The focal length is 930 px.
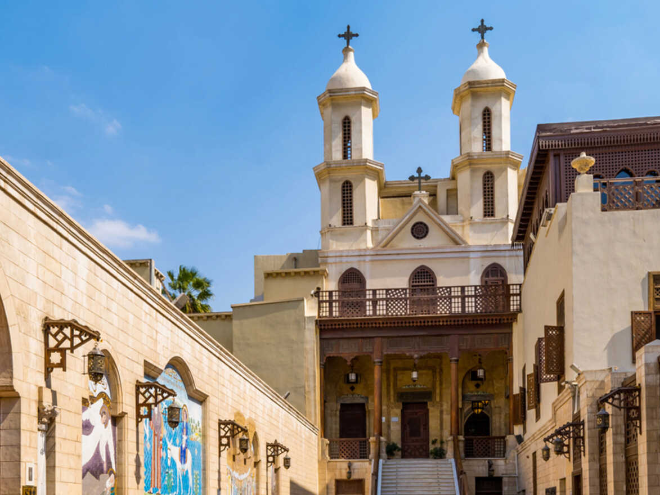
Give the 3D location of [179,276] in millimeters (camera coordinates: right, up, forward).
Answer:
(-6167, -1185, 38135)

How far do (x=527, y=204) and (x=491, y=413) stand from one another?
11.1 metres

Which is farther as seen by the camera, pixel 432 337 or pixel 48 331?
pixel 432 337

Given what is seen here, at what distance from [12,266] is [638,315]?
12.0 m

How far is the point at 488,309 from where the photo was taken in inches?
1234

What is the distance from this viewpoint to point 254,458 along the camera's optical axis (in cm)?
1977

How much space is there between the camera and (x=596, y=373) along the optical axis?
15.1m

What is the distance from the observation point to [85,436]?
9.95 meters

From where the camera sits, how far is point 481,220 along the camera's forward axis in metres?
35.0

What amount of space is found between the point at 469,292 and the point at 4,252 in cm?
2530

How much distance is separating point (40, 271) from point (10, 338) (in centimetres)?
104

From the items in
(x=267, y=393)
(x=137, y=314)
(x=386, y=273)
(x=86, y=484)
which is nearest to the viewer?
(x=86, y=484)

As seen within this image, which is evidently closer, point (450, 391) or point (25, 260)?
point (25, 260)

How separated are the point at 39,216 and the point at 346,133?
28098 mm

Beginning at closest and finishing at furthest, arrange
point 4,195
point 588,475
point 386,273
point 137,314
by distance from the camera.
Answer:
point 4,195 → point 137,314 → point 588,475 → point 386,273

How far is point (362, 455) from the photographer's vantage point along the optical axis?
3135 centimetres

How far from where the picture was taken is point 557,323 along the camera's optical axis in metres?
19.7

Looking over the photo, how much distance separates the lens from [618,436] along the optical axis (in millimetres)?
13631

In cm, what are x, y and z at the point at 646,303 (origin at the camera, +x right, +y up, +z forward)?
(576, -102, 1705)

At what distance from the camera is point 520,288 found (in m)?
31.1

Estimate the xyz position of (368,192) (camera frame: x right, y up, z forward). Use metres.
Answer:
(1.47, 2.13, 35.95)

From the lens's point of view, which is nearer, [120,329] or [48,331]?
[48,331]

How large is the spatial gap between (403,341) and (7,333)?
24.2m
